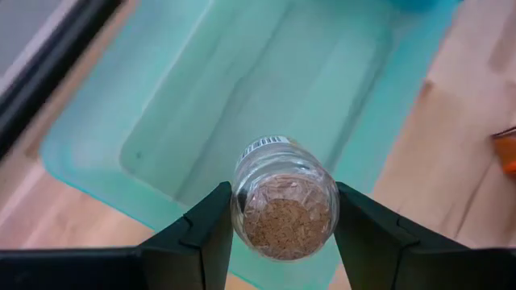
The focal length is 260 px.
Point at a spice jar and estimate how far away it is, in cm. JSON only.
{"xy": [284, 200], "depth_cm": 8.1}
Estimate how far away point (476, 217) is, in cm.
22.8
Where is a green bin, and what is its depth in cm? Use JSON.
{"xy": [193, 105], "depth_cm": 22.5}
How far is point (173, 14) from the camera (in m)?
0.233
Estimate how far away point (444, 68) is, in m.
0.245
